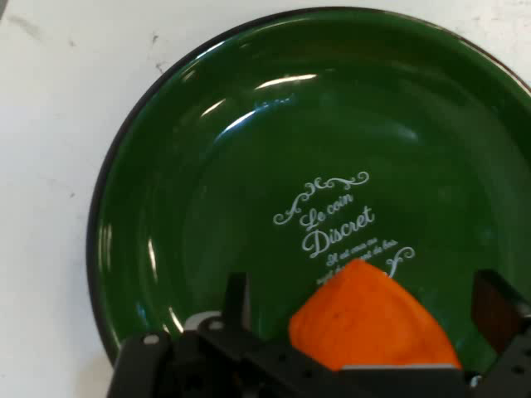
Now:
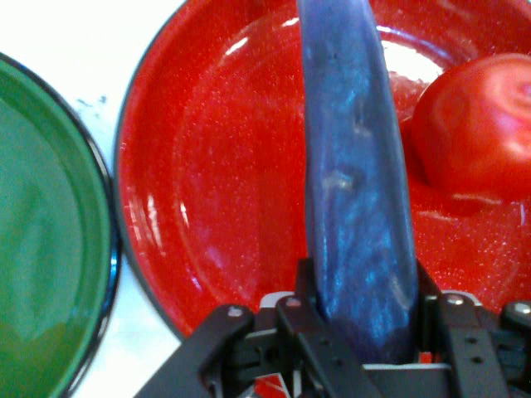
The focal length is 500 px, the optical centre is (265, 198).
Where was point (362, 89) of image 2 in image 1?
out of view
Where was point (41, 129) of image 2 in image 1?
[496, 117]
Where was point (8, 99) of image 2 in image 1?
[465, 83]
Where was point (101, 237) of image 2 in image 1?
out of view
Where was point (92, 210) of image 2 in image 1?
out of view
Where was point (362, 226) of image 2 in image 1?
out of view
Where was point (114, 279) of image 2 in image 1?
out of view
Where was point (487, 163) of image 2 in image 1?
out of view
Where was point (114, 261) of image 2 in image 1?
out of view
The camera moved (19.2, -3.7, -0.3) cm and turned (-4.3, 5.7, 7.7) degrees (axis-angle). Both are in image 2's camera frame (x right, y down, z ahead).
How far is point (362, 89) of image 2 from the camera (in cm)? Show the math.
Match in image 1: out of view, so can't triangulate
Estimated depth ~ 16.2 cm
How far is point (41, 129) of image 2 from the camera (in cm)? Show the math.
Match in image 1: (496, 117)
Lens distortion: small
Corrected for the turn = (496, 117) rotated by (4.3, -5.7, -7.7) degrees = (427, 55)
Parallax in x = 427 - 41 = 386 px
Pixels from centre = 427 - 265 = 162 px
Depth = (focal length * move right - pixels from centre * move ahead) / parallax = (500 * 19.2 - 162 * (-0.3)) / 386 = (9600 - (-48.6)) / 386 = 9648.6 / 386 = 25.0 cm
